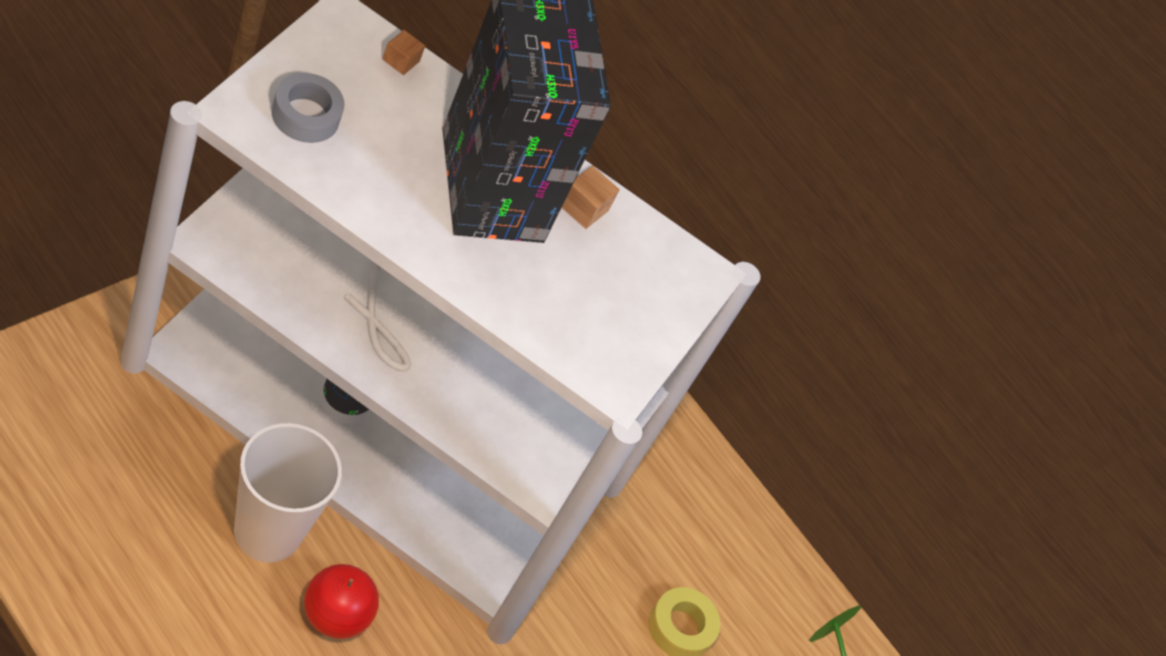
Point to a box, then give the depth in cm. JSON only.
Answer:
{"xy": [524, 117], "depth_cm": 125.0}

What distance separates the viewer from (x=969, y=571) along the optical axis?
8.567ft

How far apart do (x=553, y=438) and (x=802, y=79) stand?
1.707 m

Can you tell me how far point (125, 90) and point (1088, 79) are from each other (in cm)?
166.9

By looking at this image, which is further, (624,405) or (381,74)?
(381,74)

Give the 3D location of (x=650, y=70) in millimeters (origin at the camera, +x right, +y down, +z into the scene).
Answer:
(108, -408, 2970)

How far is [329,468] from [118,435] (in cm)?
19.6

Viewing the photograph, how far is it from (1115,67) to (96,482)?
2.324m

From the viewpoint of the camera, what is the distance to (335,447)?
5.245 feet

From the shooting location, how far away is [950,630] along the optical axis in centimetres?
254.5

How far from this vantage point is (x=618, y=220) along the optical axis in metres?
1.408

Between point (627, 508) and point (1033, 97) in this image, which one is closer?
point (627, 508)

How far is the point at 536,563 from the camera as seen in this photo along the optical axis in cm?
145.0

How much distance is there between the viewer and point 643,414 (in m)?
1.516

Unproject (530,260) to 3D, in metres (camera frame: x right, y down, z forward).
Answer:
(-0.038, -0.049, 1.361)

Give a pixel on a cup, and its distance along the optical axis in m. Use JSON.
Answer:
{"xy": [284, 481], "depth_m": 1.538}

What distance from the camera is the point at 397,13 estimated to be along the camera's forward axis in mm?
2872

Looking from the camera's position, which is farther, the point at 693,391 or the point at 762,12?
the point at 762,12

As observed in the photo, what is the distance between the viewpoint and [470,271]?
1.339 m
